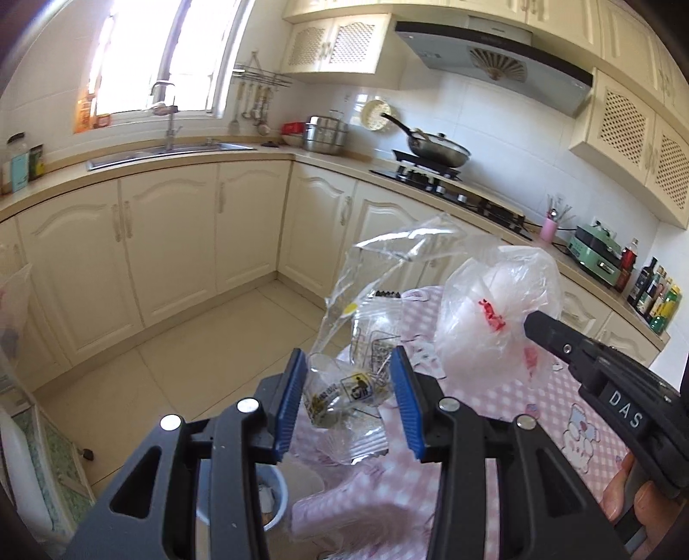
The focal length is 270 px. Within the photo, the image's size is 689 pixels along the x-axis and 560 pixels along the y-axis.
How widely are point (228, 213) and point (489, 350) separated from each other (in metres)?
1.204

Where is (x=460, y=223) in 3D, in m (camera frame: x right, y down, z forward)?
(0.431, -0.244, 0.923)

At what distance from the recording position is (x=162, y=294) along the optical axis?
0.967 metres

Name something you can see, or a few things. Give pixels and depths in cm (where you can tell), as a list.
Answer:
- pink checked table (560, 414)
- blue bin (271, 496): 60.2 cm
- clear crumpled wrapper (345, 388)

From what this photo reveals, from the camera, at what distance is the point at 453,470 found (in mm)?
49

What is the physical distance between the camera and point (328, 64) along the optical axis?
3.895 feet

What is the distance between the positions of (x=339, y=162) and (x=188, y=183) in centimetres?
72.5

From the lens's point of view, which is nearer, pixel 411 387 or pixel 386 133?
pixel 411 387

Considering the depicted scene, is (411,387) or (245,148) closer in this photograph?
(411,387)

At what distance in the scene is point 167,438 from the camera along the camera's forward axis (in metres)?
0.054

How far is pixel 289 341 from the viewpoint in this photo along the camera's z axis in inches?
49.58

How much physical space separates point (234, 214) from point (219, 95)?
36.28 inches

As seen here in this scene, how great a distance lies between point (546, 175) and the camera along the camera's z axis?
1051 mm

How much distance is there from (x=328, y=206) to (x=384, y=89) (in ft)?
3.161

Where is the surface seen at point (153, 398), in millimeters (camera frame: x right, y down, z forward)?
(-766, 439, 778)

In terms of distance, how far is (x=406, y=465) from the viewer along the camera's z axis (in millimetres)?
197

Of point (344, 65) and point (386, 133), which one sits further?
point (386, 133)

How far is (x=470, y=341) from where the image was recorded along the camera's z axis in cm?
14.6
